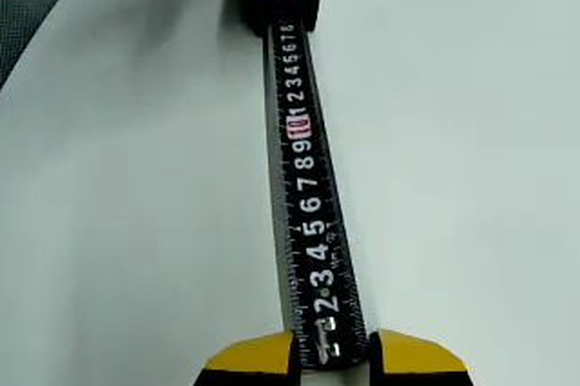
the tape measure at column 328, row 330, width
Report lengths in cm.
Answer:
approx. 2.3 cm
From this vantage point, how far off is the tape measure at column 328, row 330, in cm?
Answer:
approx. 11.1 cm
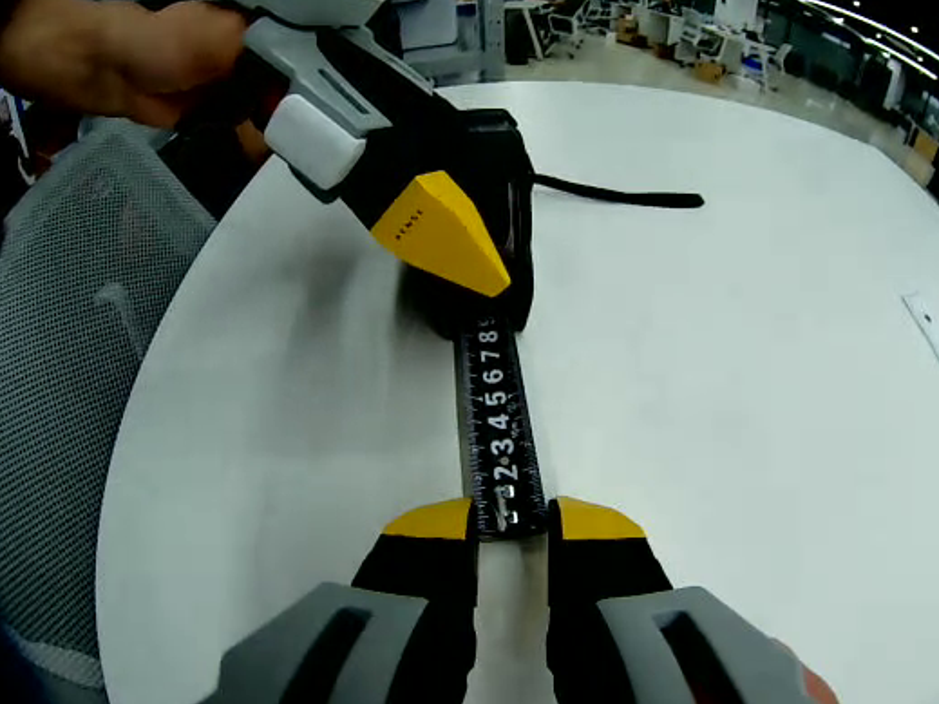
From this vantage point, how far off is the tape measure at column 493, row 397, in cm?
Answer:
approx. 13.9 cm
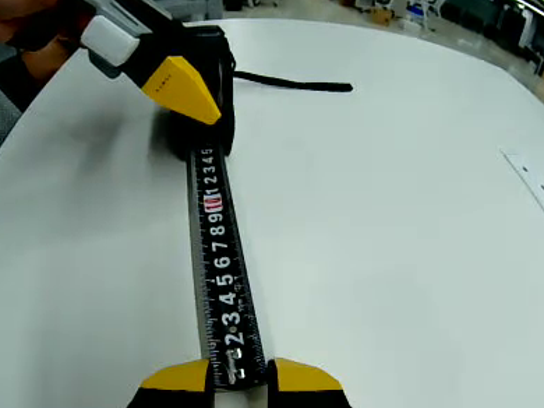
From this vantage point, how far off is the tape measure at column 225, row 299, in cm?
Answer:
approx. 12.9 cm
